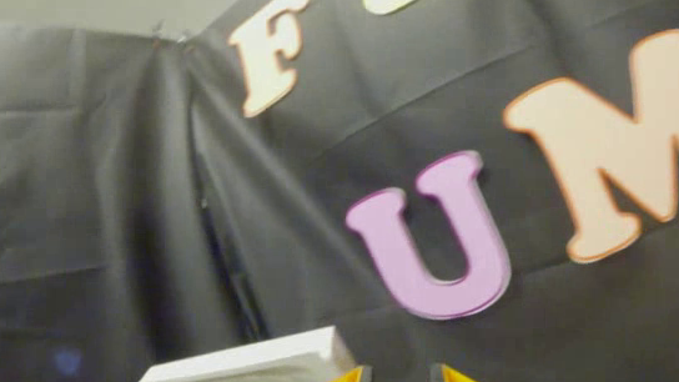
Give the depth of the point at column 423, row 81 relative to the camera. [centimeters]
68.3 centimeters
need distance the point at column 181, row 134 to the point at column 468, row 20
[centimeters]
70.2 centimeters
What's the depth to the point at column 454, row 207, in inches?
25.2 inches
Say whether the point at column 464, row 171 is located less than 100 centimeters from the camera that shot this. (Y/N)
Y
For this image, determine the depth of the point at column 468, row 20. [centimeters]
64.0 centimeters
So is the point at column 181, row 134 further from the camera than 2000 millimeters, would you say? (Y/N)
N
